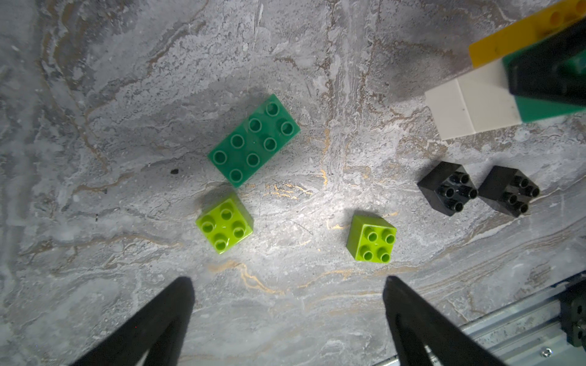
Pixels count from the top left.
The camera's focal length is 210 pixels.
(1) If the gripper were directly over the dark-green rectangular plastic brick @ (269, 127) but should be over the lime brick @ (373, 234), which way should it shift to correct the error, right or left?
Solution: right
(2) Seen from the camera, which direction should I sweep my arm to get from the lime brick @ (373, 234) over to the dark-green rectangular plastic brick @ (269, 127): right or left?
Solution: left
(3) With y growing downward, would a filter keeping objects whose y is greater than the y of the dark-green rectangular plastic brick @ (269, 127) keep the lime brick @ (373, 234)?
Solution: yes
